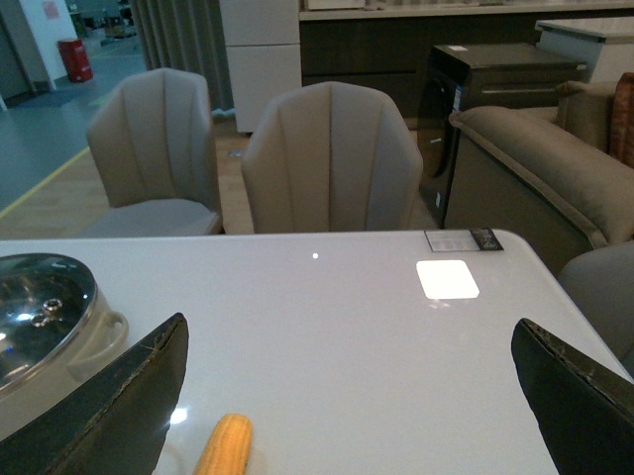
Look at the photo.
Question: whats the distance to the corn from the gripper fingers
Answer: about 0.341 meters

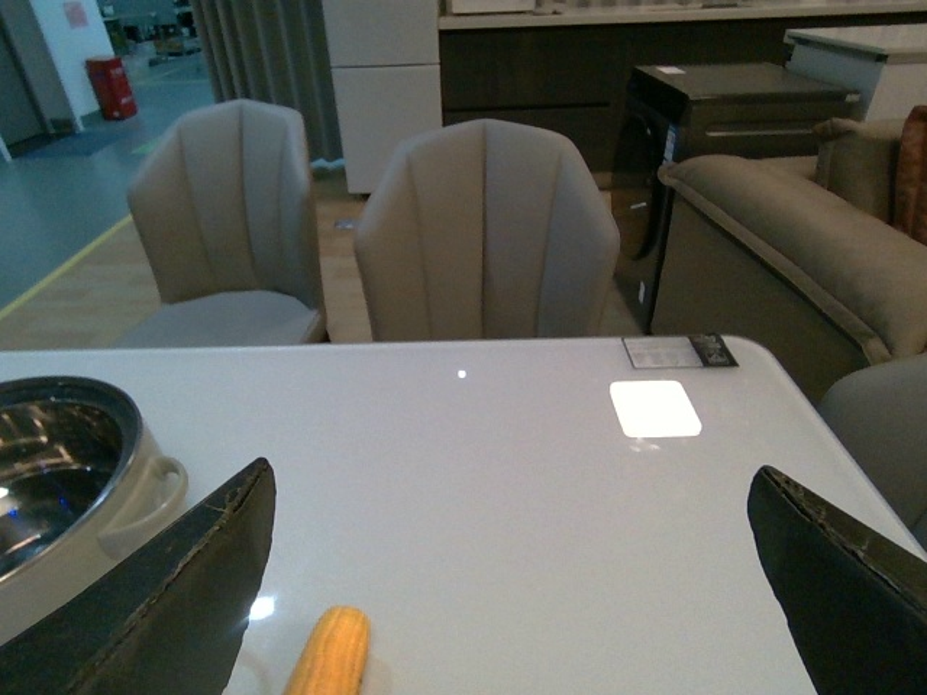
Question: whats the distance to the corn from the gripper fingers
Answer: about 0.340 meters

